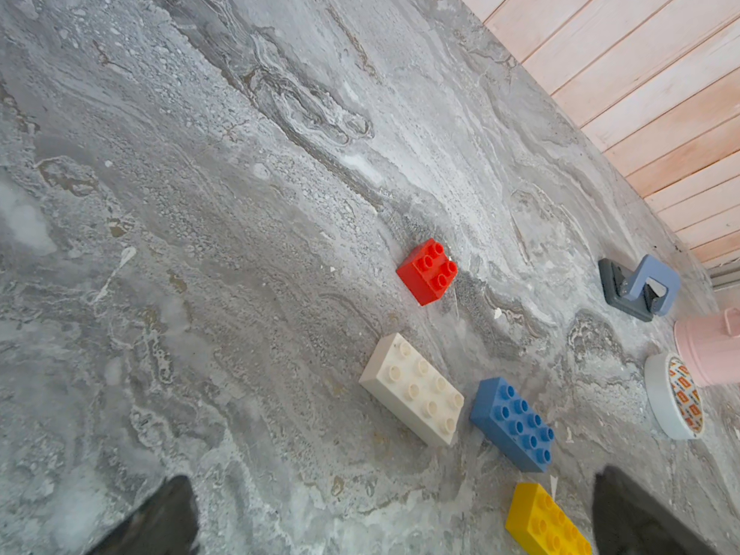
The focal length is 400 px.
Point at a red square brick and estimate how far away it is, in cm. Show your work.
Location: (427, 272)
Edges: (413, 251), (444, 293)
Size in pixels = sqrt((444 - 413)**2 + (293 - 251)**2) = 52 px
Physical size ~ 3.5 cm
Depth = focal length * physical size / size in pixels = 400 * 3.5 / 52 = 26.9 cm
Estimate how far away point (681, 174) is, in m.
0.654
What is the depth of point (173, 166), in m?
0.214
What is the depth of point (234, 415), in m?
0.192
